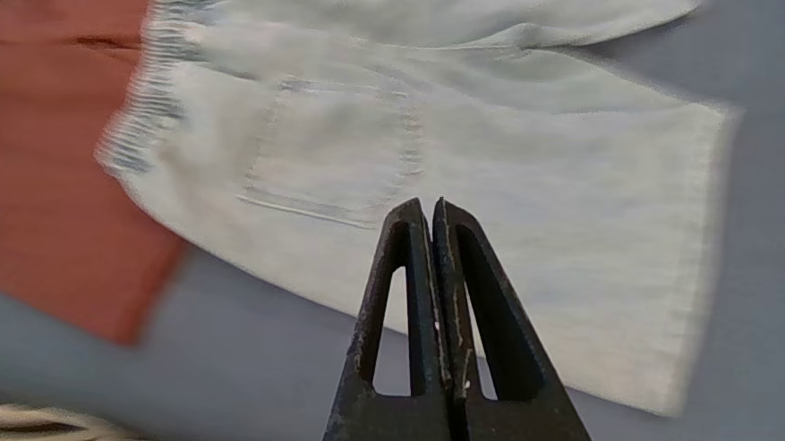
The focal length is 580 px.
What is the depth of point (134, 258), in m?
0.51
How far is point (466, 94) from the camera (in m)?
0.53
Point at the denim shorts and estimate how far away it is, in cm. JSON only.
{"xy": [430, 113], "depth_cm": 52.4}
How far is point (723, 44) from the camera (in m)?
0.54
